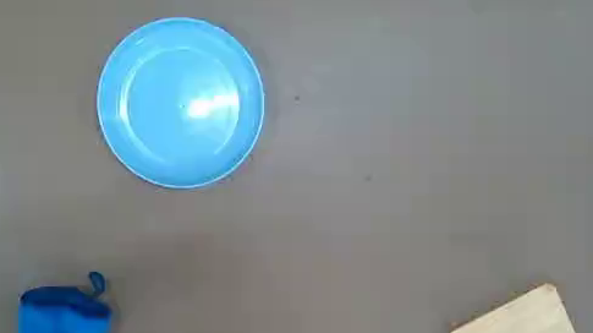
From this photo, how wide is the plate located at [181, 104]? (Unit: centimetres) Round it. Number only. 20
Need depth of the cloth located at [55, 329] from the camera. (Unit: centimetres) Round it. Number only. 59
